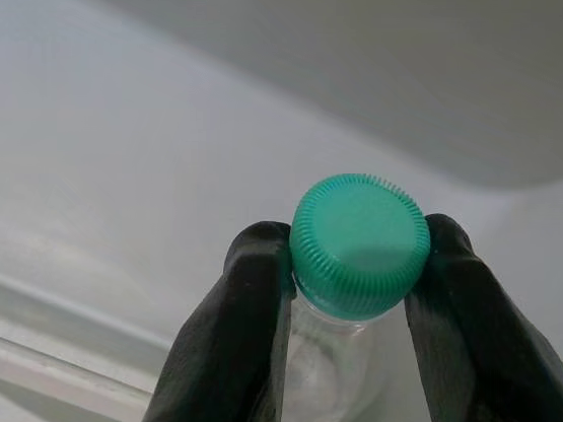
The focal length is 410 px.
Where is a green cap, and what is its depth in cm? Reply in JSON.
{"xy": [359, 244], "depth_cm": 8.3}
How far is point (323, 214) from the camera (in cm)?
8.6
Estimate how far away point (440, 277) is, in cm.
7.5
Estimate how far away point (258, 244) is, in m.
0.08
